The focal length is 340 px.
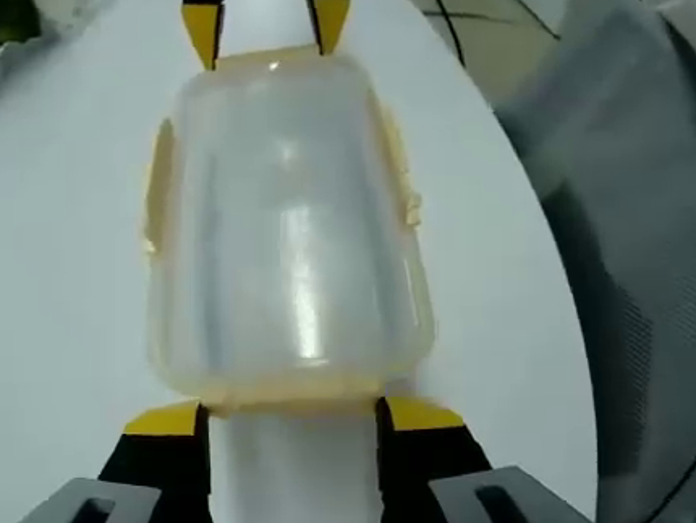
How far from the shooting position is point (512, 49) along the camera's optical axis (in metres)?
1.59

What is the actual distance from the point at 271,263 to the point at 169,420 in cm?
10.9

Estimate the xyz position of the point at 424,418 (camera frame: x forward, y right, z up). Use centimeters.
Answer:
(9.1, 2.4, -4.5)

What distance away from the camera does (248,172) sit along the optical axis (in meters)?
0.20

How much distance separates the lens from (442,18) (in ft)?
5.29

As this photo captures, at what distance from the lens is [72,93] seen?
10.12 inches

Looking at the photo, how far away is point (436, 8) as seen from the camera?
165.9cm

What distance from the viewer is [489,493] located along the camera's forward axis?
56 mm

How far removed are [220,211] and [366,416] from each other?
0.14 m

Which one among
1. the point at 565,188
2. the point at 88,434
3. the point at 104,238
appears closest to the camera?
the point at 88,434

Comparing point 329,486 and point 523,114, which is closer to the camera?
point 329,486

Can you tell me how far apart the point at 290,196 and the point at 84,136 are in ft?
0.73

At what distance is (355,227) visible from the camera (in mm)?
193

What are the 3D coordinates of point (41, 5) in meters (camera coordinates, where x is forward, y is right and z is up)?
(0.231, -0.422, 0.373)

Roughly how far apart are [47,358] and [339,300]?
207 mm

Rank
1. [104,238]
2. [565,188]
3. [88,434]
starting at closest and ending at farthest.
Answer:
[88,434], [104,238], [565,188]

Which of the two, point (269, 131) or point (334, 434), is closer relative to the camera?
point (334, 434)

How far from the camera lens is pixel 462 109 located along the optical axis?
259 mm

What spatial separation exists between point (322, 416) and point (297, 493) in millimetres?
48

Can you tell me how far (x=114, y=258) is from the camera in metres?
0.20

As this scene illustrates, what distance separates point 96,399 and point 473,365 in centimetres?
23.2

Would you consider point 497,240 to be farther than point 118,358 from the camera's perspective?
Yes

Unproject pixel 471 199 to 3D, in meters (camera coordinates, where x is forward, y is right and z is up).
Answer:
(0.227, 0.088, 0.041)
